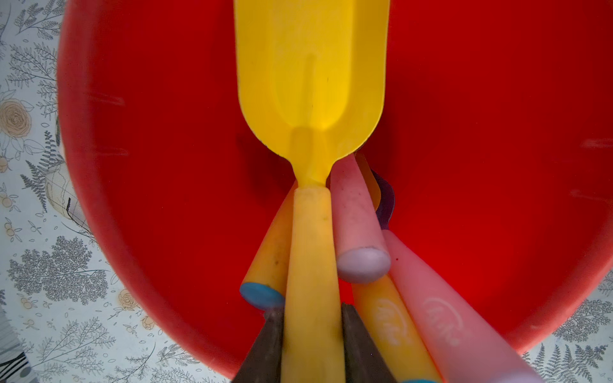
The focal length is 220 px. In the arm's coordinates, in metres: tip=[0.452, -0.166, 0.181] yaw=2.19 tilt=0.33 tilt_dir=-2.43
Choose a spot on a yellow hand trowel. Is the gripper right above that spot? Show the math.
Yellow hand trowel: pixel (312, 83)
Spot straight below the gripper: (314, 215)
Gap right in the image ≈ 0.001 m
Gap up in the image ≈ 0.098 m
Image right, in the arm's axes = (cos(yaw), sin(yaw)) = (cos(2.19), sin(2.19)) = (-0.580, 0.814)
Image up, in the arm's axes = (-sin(yaw), cos(yaw)) = (-0.814, -0.580)
Move = gap right × image right + gap up × image up = 0.001 × (-0.580, 0.814) + 0.098 × (-0.814, -0.580) = (-0.080, -0.056) m
New position = tip + move = (0.452, -0.166) + (-0.080, -0.056) = (0.372, -0.222) m
Length of the move = √((-0.080)² + (-0.056)²) = 0.098 m
Lined up (within 0.02 m)? 0.098 ≥ 0.02, so no
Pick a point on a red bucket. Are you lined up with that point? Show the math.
Red bucket: pixel (149, 165)
Spot straight below the gripper: (314, 215)
Gap right in the image ≈ -0.072 m
Gap up in the image ≈ 0.061 m
Image right, in the arm's axes = (cos(yaw), sin(yaw)) = (cos(2.19), sin(2.19)) = (-0.580, 0.814)
Image up, in the arm's axes = (-sin(yaw), cos(yaw)) = (-0.814, -0.580)
Move = gap right × image right + gap up × image up = -0.072 × (-0.580, 0.814) + 0.061 × (-0.814, -0.580) = (-0.008, -0.094) m
New position = tip + move = (0.452, -0.166) + (-0.008, -0.094) = (0.444, -0.260) m
Length of the move = √((-0.008)² + (-0.094)²) = 0.094 m
Lined up (within 0.02 m)? 0.094 ≥ 0.02, so no
